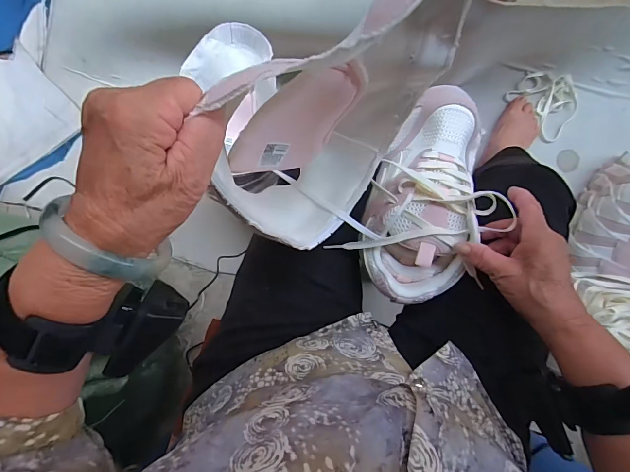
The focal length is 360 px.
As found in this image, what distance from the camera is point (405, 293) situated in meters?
0.368

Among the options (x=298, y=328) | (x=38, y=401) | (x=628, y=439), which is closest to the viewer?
(x=38, y=401)

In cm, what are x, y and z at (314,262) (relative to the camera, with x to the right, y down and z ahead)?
(-0.1, 2.9, 38.9)

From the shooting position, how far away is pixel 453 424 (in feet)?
0.794

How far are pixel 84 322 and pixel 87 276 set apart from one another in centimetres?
3.0

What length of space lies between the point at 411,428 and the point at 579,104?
838 millimetres

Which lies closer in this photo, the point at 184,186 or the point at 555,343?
the point at 184,186

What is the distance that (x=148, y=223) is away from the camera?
0.586 ft

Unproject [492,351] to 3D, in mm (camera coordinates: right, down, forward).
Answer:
(179, 117, 360)

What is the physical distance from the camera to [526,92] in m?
0.784

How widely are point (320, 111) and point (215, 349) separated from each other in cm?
27.4

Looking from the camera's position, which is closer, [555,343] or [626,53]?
[555,343]

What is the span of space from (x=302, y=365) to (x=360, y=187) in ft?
0.566

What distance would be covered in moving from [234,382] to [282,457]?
161 mm

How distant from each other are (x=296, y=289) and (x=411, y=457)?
8.12 inches

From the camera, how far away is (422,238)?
0.365 metres

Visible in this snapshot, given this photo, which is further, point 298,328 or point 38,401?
point 298,328

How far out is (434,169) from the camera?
1.243ft

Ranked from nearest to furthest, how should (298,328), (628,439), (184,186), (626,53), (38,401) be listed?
(184,186), (38,401), (628,439), (298,328), (626,53)

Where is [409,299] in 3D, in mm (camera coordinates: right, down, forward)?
(97, 66, 368)

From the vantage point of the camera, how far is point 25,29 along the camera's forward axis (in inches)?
33.95

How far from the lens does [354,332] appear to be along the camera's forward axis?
0.379m

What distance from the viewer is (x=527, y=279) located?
12.32 inches
